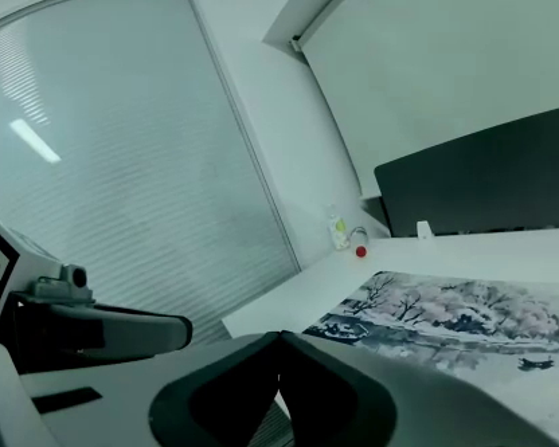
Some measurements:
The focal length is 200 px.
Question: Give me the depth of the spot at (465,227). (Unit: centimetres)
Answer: approximately 41.9 cm

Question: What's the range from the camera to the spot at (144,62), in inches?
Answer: approximately 21.4 in

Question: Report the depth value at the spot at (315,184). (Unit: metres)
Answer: approximately 0.803 m

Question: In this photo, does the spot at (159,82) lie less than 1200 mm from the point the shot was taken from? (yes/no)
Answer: yes

